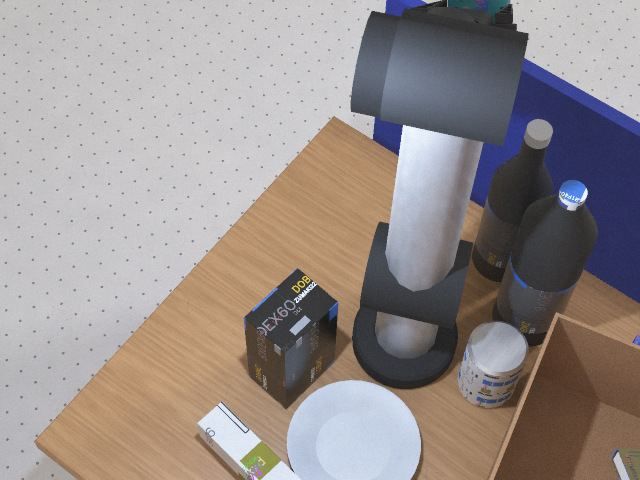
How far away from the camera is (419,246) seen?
120.9cm

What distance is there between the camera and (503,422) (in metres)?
1.447

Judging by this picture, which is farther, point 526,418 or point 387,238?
point 526,418

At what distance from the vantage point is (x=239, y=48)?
104.49 inches

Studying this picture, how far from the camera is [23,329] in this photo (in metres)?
2.285

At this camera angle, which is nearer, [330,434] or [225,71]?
[330,434]

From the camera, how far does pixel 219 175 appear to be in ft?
8.125

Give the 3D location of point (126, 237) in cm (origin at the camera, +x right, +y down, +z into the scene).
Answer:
(-40.6, -0.5, 239.5)

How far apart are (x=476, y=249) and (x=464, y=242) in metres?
0.216

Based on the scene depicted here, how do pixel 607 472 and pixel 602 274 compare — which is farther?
pixel 602 274

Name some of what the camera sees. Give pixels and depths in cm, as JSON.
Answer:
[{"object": "bottle", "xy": [546, 261], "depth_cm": 130.9}, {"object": "box", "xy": [291, 337], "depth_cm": 131.1}]

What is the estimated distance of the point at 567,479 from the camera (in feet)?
4.620

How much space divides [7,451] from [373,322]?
39.07 inches

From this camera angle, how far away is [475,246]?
1537 mm

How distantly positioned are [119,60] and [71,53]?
0.114 meters

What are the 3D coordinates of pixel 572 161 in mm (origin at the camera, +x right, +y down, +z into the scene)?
(362, -112, 1635)

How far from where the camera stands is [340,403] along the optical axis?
1447 mm

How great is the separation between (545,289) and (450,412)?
0.211 metres
